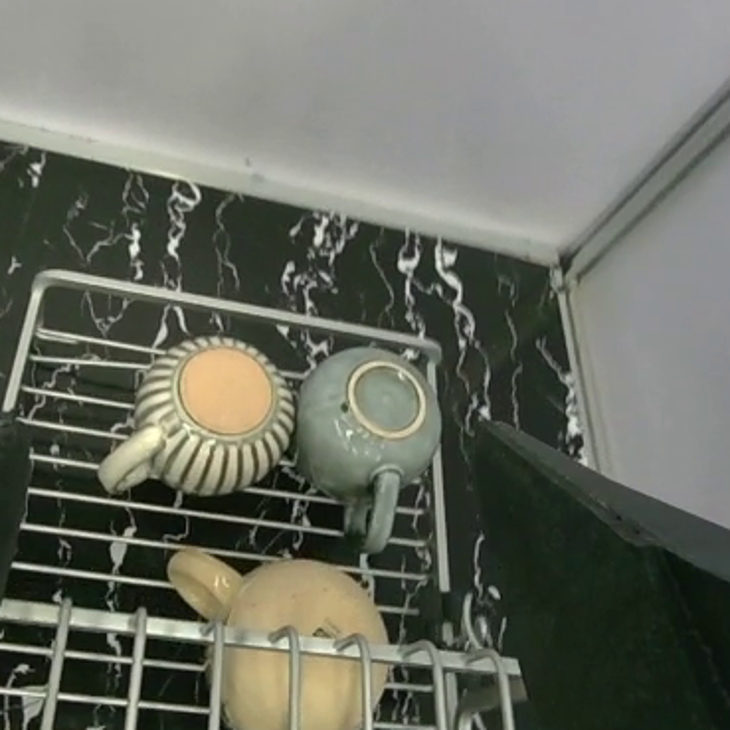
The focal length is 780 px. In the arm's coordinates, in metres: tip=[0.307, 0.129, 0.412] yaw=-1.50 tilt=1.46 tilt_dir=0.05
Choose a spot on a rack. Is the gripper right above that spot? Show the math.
Rack: at (97, 713)
Going straight down, the gripper lands at: (115, 723)
Offset right in the picture ≈ -0.011 m
Offset up in the picture ≈ 0.006 m
Picture right, in the arm's axes = (cos(yaw), sin(yaw)) = (cos(-1.50), sin(-1.50)) = (0.071, -0.997)
Picture up, in the arm's axes = (-sin(yaw), cos(yaw)) = (0.997, 0.071)
Move = offset right · picture right + offset up · picture up = -0.011 · (0.071, -0.997) + 0.006 · (0.997, 0.071) = (0.005, 0.011) m
Target = tip + move = (0.307, 0.129) + (0.005, 0.011) = (0.312, 0.140) m
Distance to move = √(0.005² + 0.011²) = 0.012 m
Lined up (within 0.02 m)? 0.012 < 0.02, so yes
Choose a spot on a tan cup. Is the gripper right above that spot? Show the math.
Tan cup: at (313, 598)
Going straight down, the gripper lands at: (115, 723)
Offset right in the picture ≈ 0.093 m
Offset up in the picture ≈ 0.047 m
Picture right, in the arm's axes = (cos(yaw), sin(yaw)) = (cos(-1.50), sin(-1.50)) = (0.071, -0.997)
Picture up, in the arm's axes = (-sin(yaw), cos(yaw)) = (0.997, 0.071)
Move = offset right · picture right + offset up · picture up = 0.093 · (0.071, -0.997) + 0.047 · (0.997, 0.071) = (0.053, -0.089) m
Target = tip + move = (0.307, 0.129) + (0.053, -0.089) = (0.360, 0.040) m
Distance to move = √(0.053² + (-0.089)²) = 0.104 m
Lined up (within 0.02 m)? 0.104 ≥ 0.02, so no
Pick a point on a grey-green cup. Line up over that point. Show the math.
Grey-green cup: at (370, 420)
Going straight down, the gripper lands at: (115, 723)
Offset right in the picture ≈ 0.134 m
Offset up in the picture ≈ 0.158 m
Picture right, in the arm's axes = (cos(yaw), sin(yaw)) = (cos(-1.50), sin(-1.50)) = (0.071, -0.997)
Picture up, in the arm's axes = (-sin(yaw), cos(yaw)) = (0.997, 0.071)
Move = offset right · picture right + offset up · picture up = 0.134 · (0.071, -0.997) + 0.158 · (0.997, 0.071) = (0.167, -0.122) m
Target = tip + move = (0.307, 0.129) + (0.167, -0.122) = (0.474, 0.007) m
Distance to move = √(0.167² + (-0.122)²) = 0.207 m
Already lined up (within 0.02 m)? 0.207 ≥ 0.02, so no
